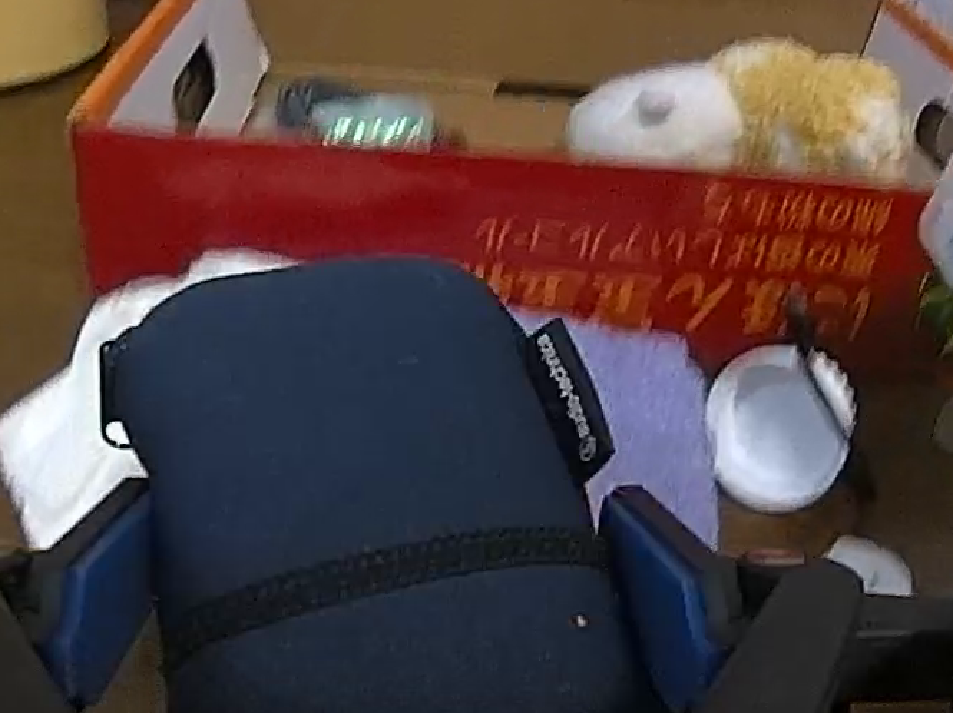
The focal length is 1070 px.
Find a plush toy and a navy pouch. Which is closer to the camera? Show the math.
Plush toy: pixel (754, 106), depth ~ 40.0 cm
Navy pouch: pixel (369, 480), depth ~ 13.7 cm
Comparison: 13.7 < 40.0
Answer: navy pouch
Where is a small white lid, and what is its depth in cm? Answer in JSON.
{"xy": [778, 431], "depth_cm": 26.6}
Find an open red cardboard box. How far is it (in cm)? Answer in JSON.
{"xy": [502, 226], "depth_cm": 30.0}
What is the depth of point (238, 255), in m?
0.31
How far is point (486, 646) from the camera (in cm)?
12.1
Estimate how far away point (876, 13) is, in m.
0.48
